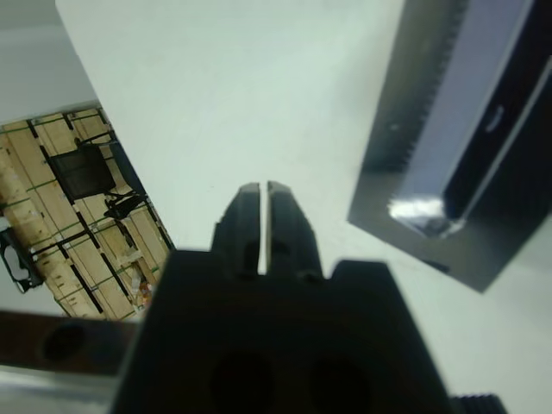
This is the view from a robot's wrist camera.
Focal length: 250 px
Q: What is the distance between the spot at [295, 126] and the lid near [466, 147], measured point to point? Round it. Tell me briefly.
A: Close to 9 centimetres.
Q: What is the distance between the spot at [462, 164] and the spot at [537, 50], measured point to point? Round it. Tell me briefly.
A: Close to 4 centimetres.
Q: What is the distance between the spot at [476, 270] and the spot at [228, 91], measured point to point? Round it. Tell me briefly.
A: Close to 19 centimetres.
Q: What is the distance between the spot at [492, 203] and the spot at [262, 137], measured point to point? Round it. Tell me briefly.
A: Close to 14 centimetres.
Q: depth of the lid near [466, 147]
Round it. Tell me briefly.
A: 10 centimetres from the camera.
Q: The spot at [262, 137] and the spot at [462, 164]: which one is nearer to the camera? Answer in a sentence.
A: That's the spot at [462, 164].
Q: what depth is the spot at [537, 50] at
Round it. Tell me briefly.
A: About 8 centimetres from the camera.
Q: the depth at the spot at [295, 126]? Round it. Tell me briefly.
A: About 16 centimetres.
